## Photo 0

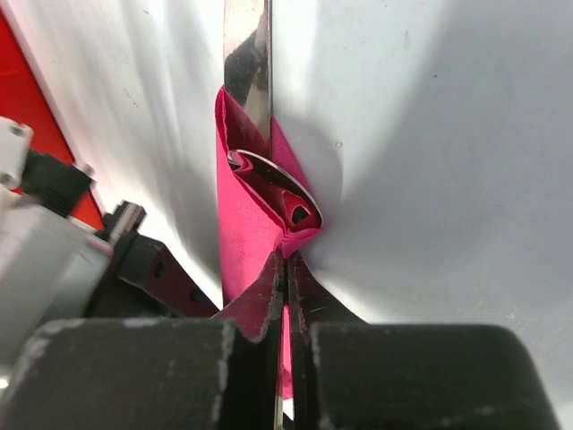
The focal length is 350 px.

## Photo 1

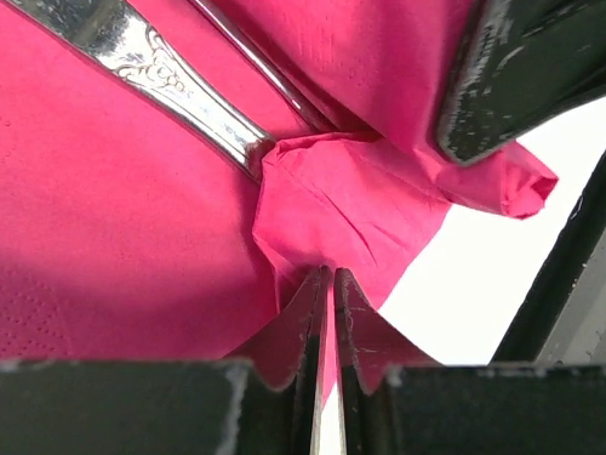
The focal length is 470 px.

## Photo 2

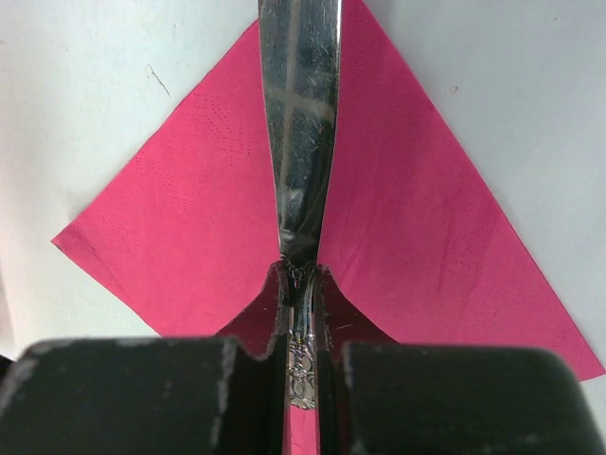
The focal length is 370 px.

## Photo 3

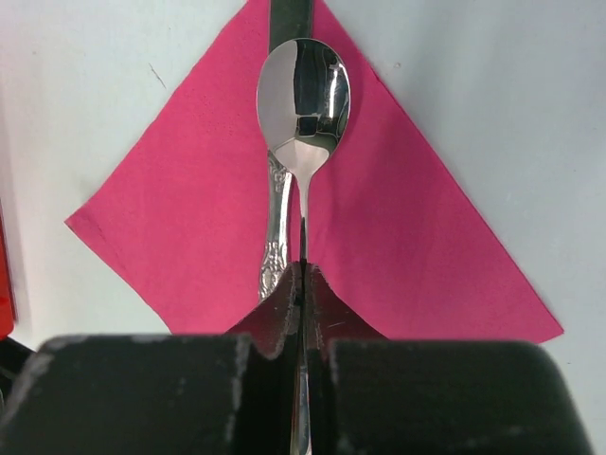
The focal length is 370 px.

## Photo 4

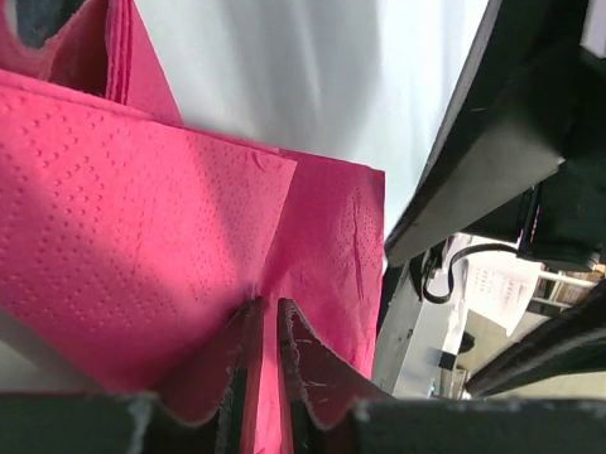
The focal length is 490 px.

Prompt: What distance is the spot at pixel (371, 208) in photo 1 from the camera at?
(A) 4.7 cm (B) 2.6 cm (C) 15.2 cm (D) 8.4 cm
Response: C

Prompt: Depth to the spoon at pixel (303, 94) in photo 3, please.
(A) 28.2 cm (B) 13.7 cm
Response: B

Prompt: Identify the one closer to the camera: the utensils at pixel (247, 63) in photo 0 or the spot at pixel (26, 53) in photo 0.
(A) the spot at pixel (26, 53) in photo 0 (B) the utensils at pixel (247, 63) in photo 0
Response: B

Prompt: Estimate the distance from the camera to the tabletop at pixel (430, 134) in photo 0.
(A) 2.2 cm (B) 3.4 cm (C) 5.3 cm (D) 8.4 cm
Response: D

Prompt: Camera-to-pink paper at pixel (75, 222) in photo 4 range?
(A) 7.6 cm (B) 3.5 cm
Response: A

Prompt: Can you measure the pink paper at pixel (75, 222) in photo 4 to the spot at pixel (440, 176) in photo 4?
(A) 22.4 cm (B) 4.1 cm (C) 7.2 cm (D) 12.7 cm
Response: D

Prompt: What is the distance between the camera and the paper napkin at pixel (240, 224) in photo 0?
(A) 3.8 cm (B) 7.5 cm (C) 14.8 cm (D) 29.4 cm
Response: C

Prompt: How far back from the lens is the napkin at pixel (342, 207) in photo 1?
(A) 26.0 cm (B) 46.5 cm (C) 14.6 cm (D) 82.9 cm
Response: C

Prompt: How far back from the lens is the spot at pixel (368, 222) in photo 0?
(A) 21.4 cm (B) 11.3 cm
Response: B

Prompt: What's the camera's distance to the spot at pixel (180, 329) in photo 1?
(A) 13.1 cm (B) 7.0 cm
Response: A

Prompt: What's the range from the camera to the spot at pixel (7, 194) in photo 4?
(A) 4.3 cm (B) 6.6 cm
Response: B

